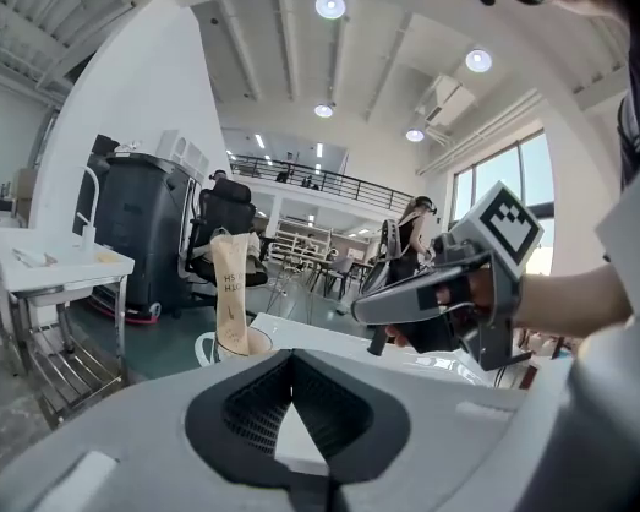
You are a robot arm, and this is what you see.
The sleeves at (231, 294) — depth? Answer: around 0.6 ft
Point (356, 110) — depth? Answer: around 18.2 ft
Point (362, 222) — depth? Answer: around 20.8 ft
